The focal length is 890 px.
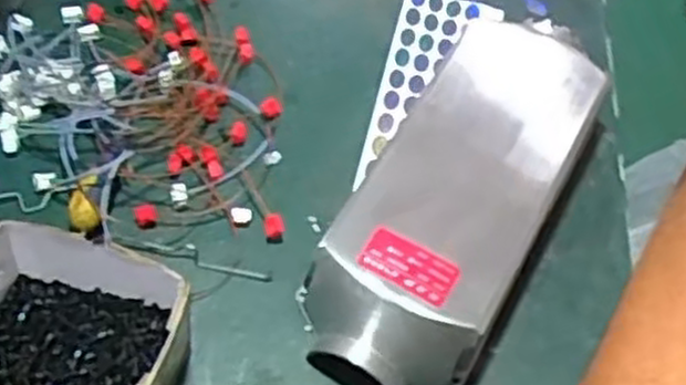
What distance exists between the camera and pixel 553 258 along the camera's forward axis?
0.721m

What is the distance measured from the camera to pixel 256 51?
815 millimetres

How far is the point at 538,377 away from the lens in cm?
66.8

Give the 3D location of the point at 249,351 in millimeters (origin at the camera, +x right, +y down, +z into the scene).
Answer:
(-69, 117, 651)

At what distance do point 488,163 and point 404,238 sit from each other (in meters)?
0.102

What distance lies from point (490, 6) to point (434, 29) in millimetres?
70

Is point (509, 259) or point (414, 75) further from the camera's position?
point (414, 75)

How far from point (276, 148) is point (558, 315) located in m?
0.266

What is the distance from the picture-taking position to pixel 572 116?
0.729 m

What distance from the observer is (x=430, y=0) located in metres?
0.869

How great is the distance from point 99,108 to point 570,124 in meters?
0.381

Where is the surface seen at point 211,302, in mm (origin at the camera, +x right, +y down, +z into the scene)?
(-100, 84, 670)

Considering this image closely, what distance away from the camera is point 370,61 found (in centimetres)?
83.3

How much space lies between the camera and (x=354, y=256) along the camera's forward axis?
2.045ft

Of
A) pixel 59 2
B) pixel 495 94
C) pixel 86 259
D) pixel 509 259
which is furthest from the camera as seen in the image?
pixel 59 2

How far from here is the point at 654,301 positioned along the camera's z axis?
1.319 ft

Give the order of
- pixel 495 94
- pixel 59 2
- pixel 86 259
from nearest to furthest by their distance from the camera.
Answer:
pixel 86 259 < pixel 495 94 < pixel 59 2

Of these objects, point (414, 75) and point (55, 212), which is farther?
point (414, 75)

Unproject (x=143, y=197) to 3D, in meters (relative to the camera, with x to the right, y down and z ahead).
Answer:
(-0.164, 0.004, 0.719)

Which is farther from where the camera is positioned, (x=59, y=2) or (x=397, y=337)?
(x=59, y=2)

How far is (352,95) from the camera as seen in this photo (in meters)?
0.798

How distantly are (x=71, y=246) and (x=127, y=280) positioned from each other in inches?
1.86

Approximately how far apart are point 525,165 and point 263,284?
222 mm
